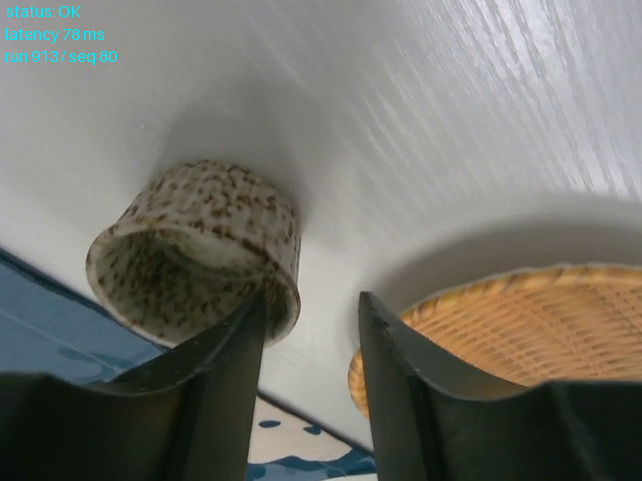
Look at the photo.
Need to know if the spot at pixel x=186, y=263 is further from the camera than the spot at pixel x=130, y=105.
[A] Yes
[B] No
[A]
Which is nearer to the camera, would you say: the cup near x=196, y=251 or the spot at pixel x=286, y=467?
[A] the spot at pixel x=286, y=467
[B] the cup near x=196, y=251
[B]
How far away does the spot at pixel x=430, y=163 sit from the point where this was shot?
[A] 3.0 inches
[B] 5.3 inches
[B]
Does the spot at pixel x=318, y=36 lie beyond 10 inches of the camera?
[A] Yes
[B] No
[B]
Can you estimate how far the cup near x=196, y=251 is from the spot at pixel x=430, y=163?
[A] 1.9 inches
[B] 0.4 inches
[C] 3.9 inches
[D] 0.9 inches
[C]
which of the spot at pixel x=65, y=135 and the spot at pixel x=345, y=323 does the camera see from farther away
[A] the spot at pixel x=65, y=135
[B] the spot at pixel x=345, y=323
[B]
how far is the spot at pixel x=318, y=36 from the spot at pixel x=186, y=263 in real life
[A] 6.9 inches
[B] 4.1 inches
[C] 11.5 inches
[B]
